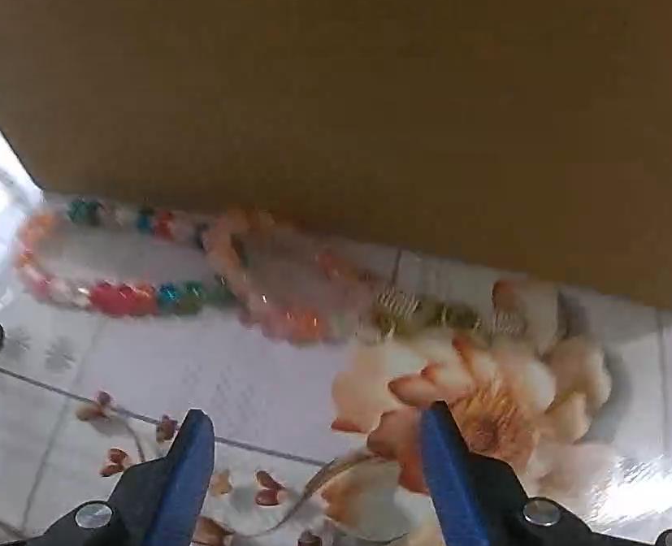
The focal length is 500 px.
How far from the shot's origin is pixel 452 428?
0.102 metres

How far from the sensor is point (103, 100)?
0.499ft

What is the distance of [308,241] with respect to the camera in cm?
17.8

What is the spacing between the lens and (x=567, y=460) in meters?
0.129

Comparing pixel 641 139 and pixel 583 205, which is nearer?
pixel 641 139

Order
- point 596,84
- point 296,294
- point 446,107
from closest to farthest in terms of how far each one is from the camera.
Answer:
point 596,84
point 446,107
point 296,294

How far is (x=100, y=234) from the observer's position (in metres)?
0.196

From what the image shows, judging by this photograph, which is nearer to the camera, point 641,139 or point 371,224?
point 641,139

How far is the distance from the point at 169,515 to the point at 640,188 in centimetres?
13.4

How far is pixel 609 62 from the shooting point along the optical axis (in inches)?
3.51

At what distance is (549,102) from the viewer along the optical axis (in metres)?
0.104

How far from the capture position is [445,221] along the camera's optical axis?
0.509ft

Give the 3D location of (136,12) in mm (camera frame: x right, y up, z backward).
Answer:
(-54, 72, -116)

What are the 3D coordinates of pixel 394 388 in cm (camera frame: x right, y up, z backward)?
(1.7, -3.4, -14.4)

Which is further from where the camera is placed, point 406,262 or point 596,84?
point 406,262

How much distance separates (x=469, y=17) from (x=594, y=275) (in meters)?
0.097

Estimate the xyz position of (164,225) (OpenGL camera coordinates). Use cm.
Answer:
(-6.8, 1.9, -19.0)

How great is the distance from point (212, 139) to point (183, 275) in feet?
0.174

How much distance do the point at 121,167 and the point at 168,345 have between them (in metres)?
0.077

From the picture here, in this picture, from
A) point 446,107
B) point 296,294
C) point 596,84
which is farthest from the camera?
point 296,294

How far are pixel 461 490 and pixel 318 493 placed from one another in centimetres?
6.1

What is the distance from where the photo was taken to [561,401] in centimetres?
13.8

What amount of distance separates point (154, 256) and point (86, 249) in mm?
35
